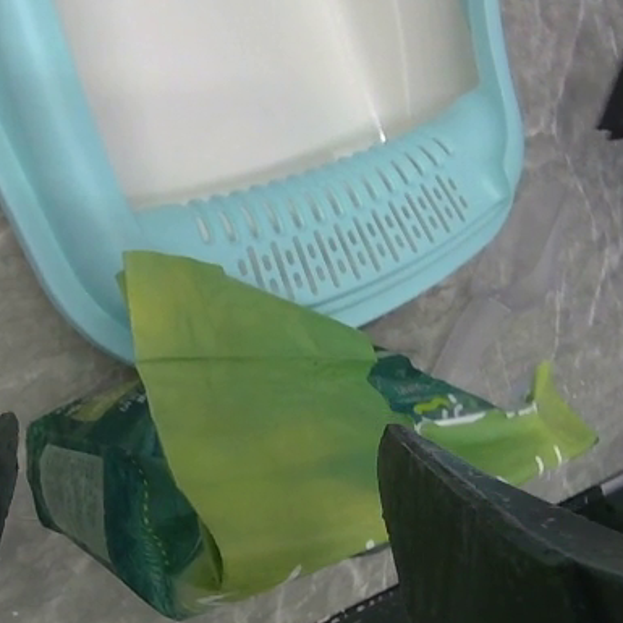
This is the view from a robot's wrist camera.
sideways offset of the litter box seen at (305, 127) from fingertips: right: 61 mm
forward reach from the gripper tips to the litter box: 333 mm
